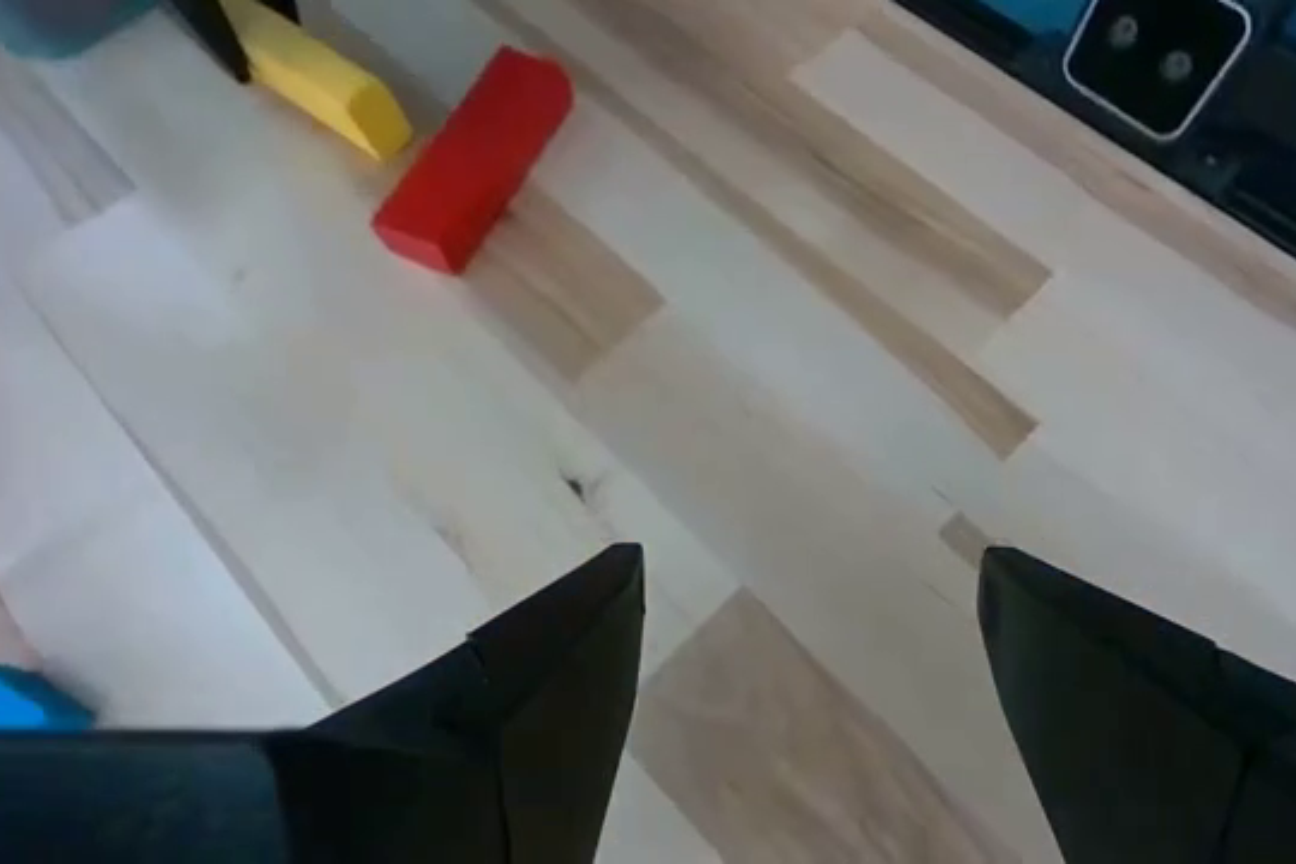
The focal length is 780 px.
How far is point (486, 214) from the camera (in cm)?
23.3
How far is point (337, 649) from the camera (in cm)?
18.8
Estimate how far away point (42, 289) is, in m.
0.229
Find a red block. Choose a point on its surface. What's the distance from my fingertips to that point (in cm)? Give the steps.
Where the fingertips would meet: at (813, 576), depth: about 11.0 cm
Red block: at (474, 154), depth: about 23.0 cm
Ahead = object depth - fingertip depth = 23.0 - 11.0 = 12.0 cm
Right of the fingertips: about -9.0 cm
Down from the fingertips: about -10.4 cm
Straight-line distance = sqrt(ahead^2 + right^2 + down^2) = sqrt(12.0^2 + (-9.0)^2 + (-10.4)^2) = 18.3 cm
